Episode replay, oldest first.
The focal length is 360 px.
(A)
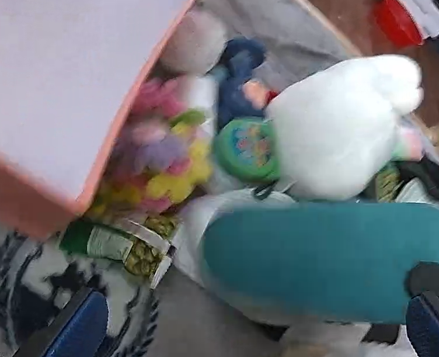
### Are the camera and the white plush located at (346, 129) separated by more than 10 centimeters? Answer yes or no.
Yes

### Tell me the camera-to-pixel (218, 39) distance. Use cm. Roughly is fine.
Close to 32 centimeters.

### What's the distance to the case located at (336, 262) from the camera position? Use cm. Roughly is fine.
The depth is 18 centimeters.

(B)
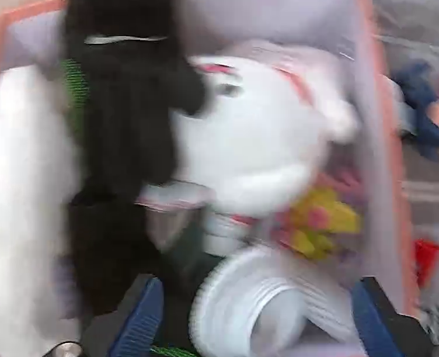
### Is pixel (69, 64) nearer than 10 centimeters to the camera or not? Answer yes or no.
No

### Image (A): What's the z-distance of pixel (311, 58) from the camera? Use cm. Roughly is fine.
Close to 47 centimeters.

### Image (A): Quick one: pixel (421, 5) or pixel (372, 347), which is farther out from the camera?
It would be pixel (421, 5).

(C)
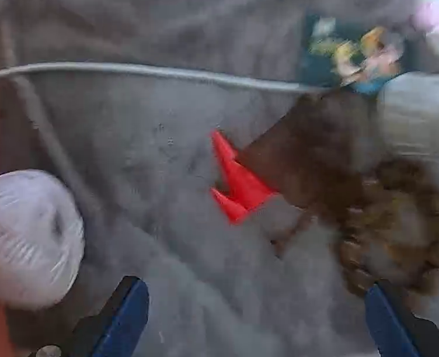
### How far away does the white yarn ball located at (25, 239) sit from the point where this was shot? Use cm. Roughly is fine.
14 centimeters.

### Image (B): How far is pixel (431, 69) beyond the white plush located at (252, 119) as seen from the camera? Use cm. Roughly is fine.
My estimate is 13 centimeters.

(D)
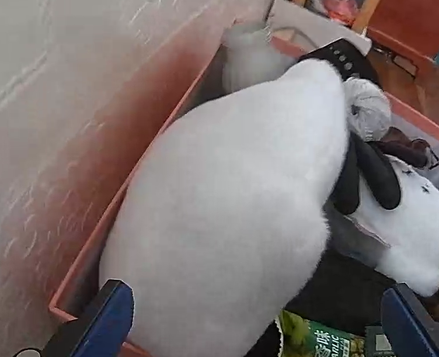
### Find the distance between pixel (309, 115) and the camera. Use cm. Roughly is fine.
It's about 18 centimeters away.

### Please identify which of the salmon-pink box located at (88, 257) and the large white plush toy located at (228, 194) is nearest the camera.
The large white plush toy is the nearer one.

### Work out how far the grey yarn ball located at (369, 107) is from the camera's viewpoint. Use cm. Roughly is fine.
29 centimeters.

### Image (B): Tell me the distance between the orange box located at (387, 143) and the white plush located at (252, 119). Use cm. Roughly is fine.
Around 10 centimeters, point to point.

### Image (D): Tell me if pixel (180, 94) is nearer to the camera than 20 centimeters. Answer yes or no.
No

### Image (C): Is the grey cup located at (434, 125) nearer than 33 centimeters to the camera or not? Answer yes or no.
Yes

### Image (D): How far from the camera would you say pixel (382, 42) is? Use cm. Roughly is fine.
Its depth is about 134 centimeters.

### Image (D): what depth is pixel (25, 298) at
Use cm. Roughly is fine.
The camera is 20 centimeters from pixel (25, 298).

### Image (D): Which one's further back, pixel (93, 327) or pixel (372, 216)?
That's pixel (372, 216).

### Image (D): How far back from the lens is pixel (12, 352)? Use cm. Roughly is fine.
Roughly 19 centimeters.

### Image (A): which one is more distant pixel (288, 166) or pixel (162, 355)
It's pixel (288, 166).

